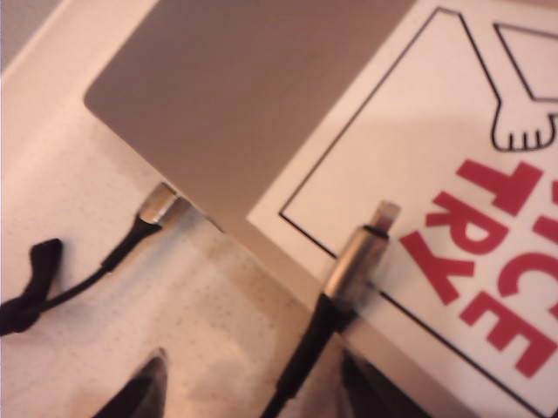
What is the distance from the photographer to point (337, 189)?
10.9 centimetres

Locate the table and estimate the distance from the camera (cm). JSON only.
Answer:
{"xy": [219, 297], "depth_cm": 13.9}

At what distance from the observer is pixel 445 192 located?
0.095 meters

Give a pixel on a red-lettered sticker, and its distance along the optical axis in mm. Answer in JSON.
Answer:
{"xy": [486, 250], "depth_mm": 86}

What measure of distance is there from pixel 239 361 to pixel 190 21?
0.474 ft

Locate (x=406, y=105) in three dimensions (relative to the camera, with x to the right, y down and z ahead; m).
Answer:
(0.033, -0.029, 0.110)

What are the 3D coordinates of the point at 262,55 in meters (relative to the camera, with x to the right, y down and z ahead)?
(-0.009, -0.057, 0.146)

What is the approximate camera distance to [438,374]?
0.081 metres

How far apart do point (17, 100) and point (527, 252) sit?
32.3 centimetres

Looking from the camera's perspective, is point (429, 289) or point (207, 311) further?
point (207, 311)

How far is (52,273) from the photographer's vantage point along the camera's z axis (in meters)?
0.177

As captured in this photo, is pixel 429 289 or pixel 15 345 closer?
pixel 429 289

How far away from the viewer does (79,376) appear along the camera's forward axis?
6.04 inches

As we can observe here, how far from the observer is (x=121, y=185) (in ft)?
0.620

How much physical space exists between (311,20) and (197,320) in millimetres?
113

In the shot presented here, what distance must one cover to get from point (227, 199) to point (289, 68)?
0.051 m

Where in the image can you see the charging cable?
(301, 360)

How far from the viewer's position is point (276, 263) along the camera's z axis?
108 millimetres

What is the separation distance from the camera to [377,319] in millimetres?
90

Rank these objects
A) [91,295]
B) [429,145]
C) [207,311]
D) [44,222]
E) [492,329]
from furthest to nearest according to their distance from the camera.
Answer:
[44,222], [91,295], [207,311], [429,145], [492,329]
